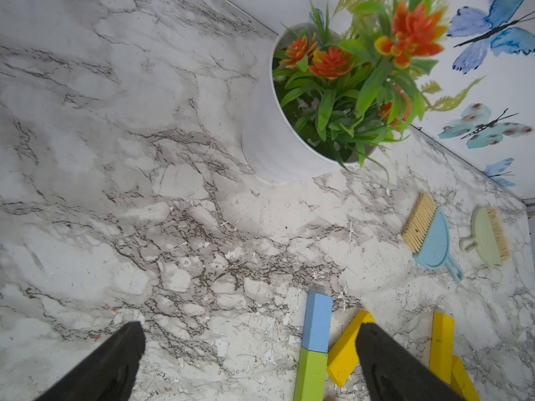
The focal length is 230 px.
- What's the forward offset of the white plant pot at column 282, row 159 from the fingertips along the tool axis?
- Still 5.8 inches.
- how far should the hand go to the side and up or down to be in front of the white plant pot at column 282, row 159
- The move is 1.3 inches to the right and 1.1 inches up.
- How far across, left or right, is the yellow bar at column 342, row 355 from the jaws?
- Close to 4.6 inches to the right.
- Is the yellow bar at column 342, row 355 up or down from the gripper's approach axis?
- In the gripper's frame, pointing straight at the yellow bar at column 342, row 355 requires the gripper to move down.
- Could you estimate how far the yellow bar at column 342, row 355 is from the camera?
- I'd estimate 11.0 inches.
